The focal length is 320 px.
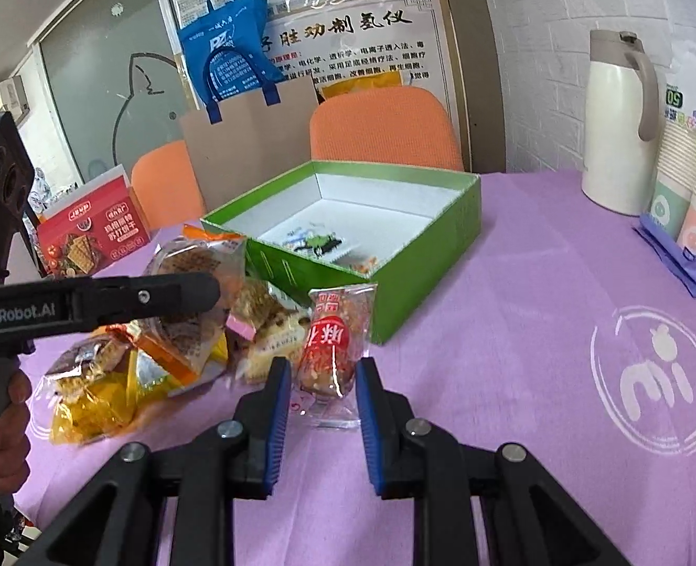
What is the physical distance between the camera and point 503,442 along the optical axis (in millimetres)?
165

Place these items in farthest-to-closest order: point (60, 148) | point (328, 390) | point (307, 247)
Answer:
point (60, 148)
point (307, 247)
point (328, 390)

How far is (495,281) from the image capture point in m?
0.282

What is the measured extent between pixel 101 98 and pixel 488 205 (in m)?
1.569

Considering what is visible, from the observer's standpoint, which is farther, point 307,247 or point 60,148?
point 60,148

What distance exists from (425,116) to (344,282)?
0.631 metres

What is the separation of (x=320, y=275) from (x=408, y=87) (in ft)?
2.167

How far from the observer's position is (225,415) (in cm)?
21.8

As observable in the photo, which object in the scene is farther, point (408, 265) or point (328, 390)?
point (408, 265)

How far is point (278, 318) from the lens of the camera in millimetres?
276

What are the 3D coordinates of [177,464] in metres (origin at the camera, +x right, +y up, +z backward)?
(-0.043, -0.047, -0.064)

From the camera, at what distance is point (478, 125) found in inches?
37.70

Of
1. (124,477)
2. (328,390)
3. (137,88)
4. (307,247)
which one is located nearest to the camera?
(124,477)

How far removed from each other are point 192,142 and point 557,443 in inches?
40.43

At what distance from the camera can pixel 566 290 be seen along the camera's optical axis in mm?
251

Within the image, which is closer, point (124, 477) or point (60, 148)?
point (124, 477)

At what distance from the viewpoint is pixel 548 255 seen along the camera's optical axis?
11.62 inches

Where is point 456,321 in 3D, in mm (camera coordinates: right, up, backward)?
(90, -31, -255)

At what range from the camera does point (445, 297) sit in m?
0.280

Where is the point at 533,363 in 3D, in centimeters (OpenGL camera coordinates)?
(13.8, -5.8, -20.4)

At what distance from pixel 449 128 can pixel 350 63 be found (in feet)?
1.492

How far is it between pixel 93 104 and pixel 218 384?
1564 mm

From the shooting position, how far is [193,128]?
792 millimetres
